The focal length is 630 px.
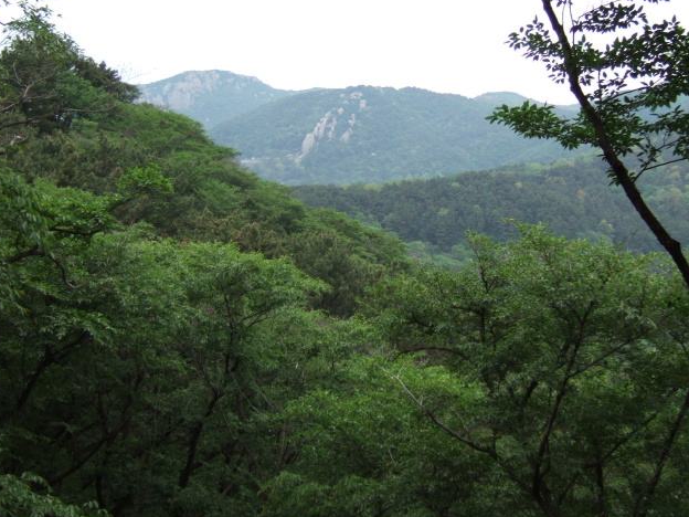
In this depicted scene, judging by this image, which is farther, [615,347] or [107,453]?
[107,453]

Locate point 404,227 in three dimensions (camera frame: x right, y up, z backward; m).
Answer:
(7.06, 3.82, -73.67)

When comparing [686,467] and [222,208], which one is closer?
[686,467]

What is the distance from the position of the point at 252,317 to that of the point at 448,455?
19.2 ft

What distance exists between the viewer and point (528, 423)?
8.56m

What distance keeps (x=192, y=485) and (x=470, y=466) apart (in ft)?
20.1

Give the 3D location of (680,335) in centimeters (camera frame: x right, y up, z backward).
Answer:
(402, -90, -758)

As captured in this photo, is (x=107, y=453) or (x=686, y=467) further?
(x=107, y=453)

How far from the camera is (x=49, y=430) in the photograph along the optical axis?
1540 centimetres

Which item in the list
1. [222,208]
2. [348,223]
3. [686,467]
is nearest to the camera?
[686,467]

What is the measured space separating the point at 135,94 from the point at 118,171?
58.6 ft

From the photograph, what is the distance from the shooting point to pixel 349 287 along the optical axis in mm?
26024

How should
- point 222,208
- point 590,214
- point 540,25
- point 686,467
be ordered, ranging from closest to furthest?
point 540,25
point 686,467
point 222,208
point 590,214

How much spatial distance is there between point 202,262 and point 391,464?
5.89 m

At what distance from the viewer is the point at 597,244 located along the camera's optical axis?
972cm

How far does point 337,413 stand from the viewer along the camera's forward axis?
10.8m

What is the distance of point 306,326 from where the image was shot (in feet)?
47.6

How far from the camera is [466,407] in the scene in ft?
30.2

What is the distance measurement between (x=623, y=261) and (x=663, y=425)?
8.60 ft

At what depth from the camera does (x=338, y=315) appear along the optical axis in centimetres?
2484

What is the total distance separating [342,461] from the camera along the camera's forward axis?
420 inches

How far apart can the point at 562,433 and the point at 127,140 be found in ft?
94.3

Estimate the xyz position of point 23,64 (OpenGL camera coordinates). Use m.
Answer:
(-8.06, 4.89, -15.61)
